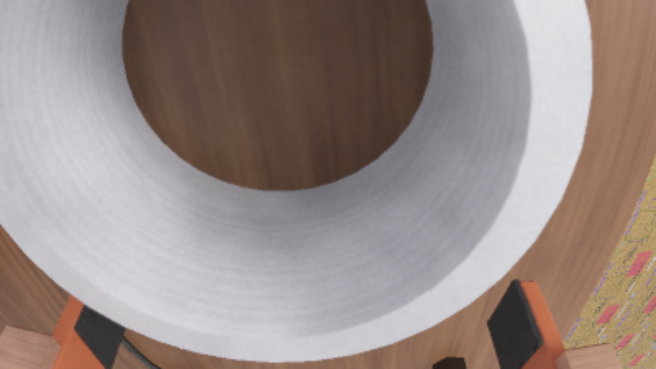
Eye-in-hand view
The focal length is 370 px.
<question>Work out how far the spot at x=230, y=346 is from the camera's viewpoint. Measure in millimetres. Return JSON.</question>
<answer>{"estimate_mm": 65}</answer>
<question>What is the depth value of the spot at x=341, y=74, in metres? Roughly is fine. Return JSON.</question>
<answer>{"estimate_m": 0.08}</answer>
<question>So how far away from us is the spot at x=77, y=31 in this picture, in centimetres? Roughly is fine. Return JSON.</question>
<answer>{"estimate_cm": 6}</answer>
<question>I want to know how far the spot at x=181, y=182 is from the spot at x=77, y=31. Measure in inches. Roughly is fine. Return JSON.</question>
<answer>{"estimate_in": 2}</answer>
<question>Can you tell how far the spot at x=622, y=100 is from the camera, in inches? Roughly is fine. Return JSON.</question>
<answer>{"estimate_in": 3}</answer>
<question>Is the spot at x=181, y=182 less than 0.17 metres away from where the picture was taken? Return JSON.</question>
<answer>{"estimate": true}</answer>
